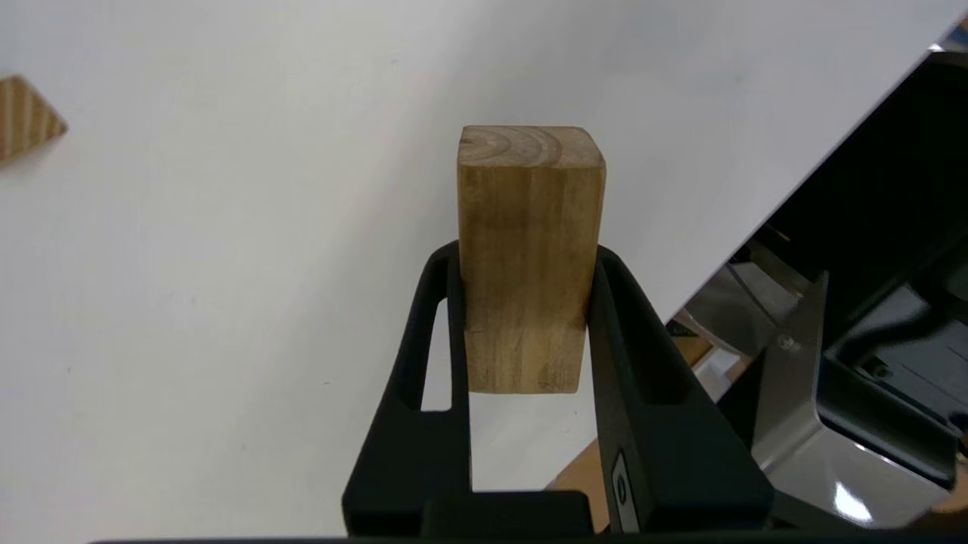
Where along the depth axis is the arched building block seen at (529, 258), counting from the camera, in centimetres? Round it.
10 centimetres
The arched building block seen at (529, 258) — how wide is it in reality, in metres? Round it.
0.03 metres
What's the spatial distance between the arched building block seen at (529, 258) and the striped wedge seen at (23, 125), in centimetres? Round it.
23 centimetres
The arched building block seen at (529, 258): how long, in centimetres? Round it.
6 centimetres
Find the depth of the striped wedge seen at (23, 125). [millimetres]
202 millimetres
